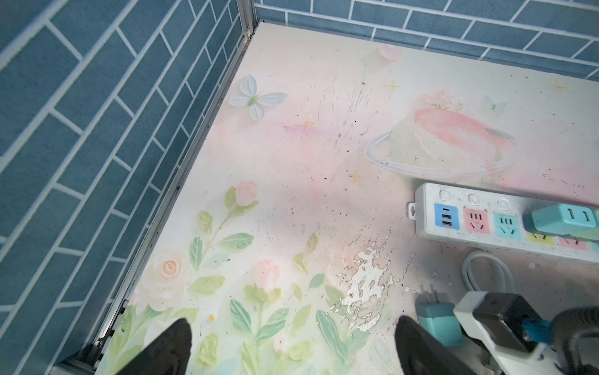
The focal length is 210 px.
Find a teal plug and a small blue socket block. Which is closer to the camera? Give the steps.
Teal plug: pixel (437, 319), depth ≈ 27.3 cm
Small blue socket block: pixel (446, 212), depth ≈ 31.5 cm
Comparison: 27.3 < 31.5
Closer: teal plug
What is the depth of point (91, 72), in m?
0.25
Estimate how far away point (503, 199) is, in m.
0.32
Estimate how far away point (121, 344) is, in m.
0.29
